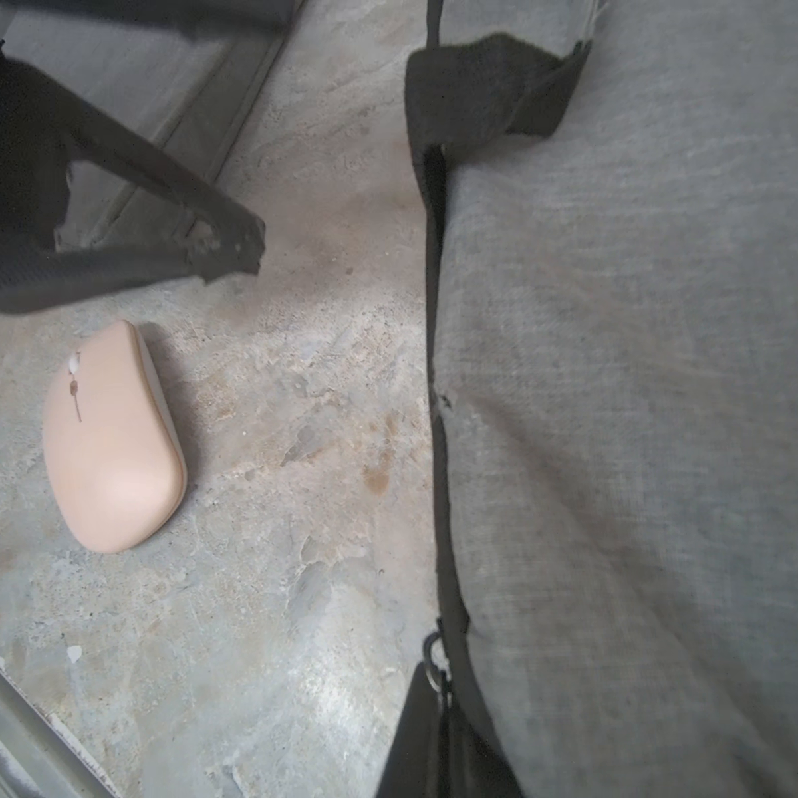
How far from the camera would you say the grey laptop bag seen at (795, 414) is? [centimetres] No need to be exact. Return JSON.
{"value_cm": 11}
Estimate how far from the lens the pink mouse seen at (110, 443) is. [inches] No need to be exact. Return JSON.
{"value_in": 7}
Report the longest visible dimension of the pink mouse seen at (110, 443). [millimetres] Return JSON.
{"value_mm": 95}
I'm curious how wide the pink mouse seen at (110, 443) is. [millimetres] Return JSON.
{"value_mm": 60}
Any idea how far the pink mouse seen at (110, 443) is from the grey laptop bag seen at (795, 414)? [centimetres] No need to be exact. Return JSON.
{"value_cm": 24}
